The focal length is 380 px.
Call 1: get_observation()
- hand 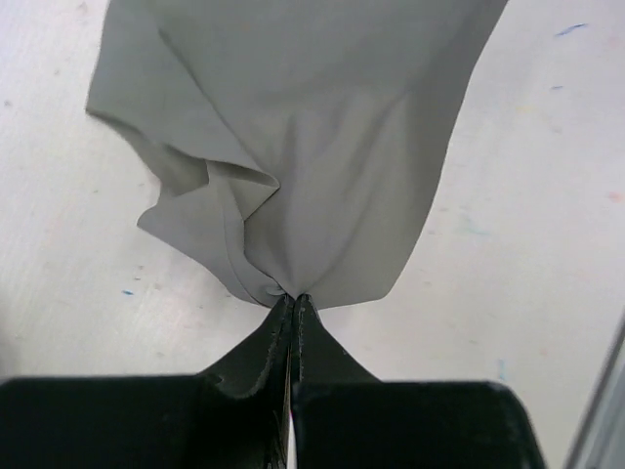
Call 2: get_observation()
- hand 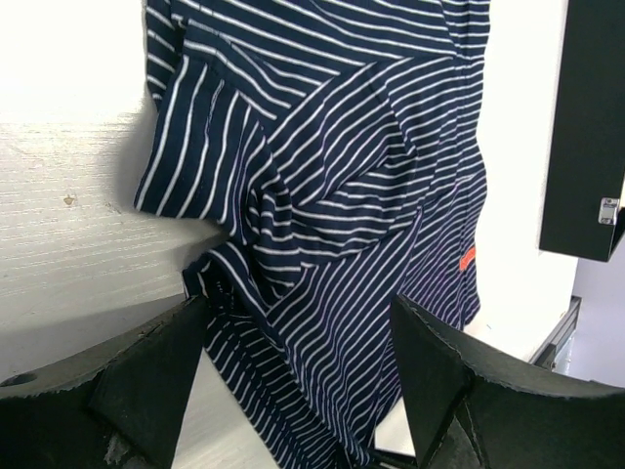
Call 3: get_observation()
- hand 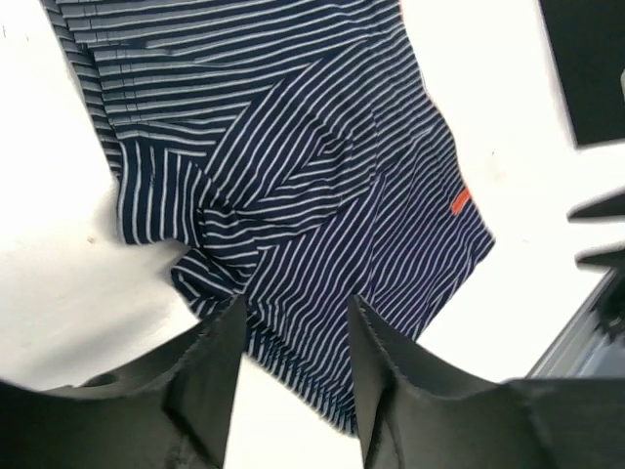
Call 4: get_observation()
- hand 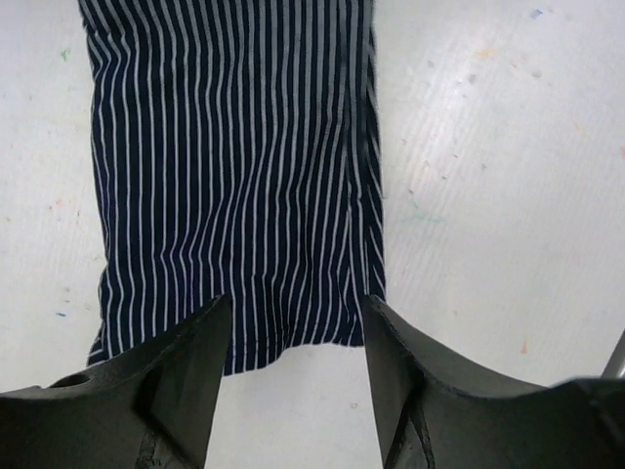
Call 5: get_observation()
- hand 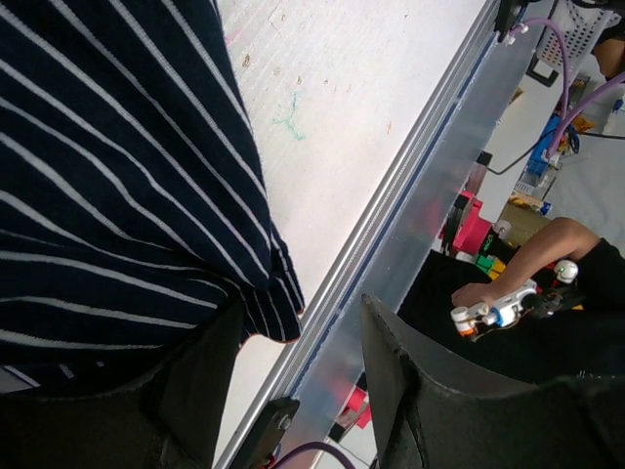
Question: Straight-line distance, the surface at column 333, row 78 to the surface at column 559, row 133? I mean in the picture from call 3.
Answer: 330 mm.

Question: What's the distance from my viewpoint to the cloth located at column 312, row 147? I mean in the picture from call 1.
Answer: 237 mm.

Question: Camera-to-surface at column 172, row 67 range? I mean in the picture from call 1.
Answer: 237 mm.

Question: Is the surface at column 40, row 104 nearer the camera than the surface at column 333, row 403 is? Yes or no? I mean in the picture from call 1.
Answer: No.

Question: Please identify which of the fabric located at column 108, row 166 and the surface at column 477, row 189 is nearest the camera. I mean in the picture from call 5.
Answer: The fabric located at column 108, row 166.

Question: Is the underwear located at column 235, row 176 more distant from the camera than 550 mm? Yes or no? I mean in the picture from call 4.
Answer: No.

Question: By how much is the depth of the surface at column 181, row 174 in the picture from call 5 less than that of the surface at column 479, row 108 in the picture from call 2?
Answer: 194 mm.

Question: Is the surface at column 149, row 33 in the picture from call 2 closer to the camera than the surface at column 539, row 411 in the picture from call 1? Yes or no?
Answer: Yes.

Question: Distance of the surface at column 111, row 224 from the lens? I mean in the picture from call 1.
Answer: 240 mm.

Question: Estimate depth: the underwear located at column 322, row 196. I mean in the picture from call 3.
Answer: 262 mm.

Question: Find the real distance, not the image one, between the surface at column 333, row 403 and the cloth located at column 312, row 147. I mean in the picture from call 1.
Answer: 217 mm.

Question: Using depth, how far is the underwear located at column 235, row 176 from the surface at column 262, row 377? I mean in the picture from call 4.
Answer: 131 mm.

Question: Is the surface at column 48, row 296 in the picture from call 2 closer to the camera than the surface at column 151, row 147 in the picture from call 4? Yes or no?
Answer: Yes.

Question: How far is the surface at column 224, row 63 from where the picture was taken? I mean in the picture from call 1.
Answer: 241 mm.

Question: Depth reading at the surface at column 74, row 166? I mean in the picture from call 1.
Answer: 236 mm.

